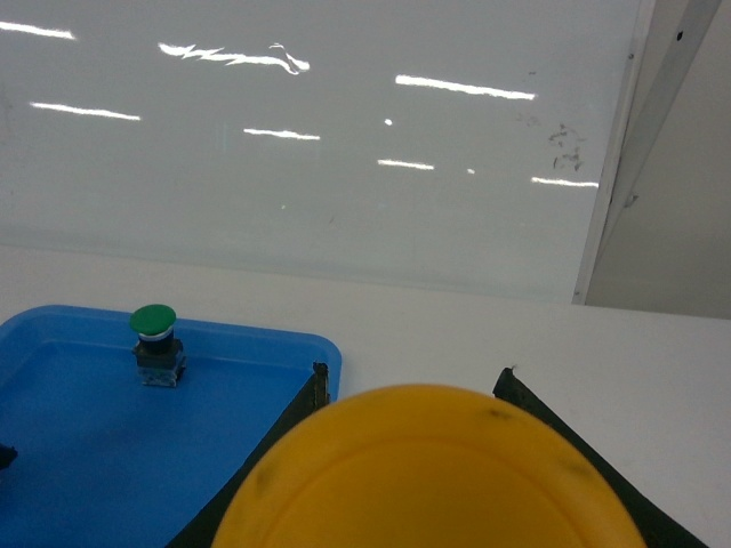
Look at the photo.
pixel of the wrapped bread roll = not in frame
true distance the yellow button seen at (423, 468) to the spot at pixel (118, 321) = 18.5 inches
